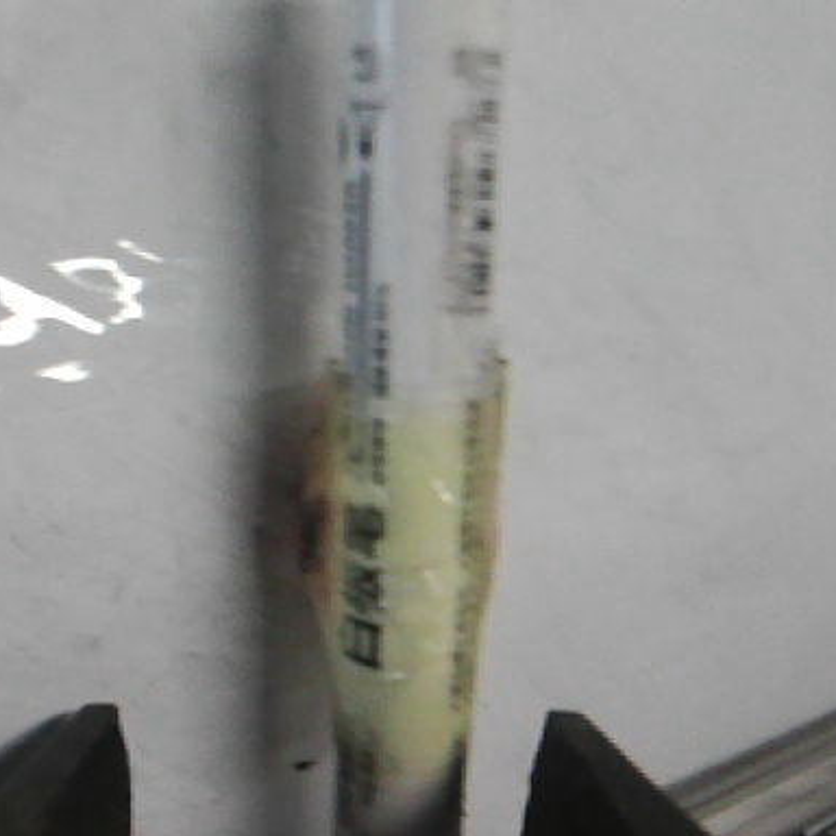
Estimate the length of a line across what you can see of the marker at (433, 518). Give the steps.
Actual size ≈ 1.7 cm
Edges: (331, 513), (492, 521)
Size in pixels = sqrt((492 - 331)^2 + (521 - 513)^2) = 161 px
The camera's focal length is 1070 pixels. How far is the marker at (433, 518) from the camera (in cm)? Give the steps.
Distance from the camera = focal length * actual size / size in pixels = 1070 * 1.7 / 161 = 11.3 cm
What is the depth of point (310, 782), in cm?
14.3
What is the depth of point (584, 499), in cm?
16.0
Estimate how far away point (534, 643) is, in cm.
16.1
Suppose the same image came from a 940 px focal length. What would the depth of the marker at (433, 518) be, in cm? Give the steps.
Distance from the camera = focal length * actual size / size in pixels = 940 * 1.7 / 161 = 9.9 cm
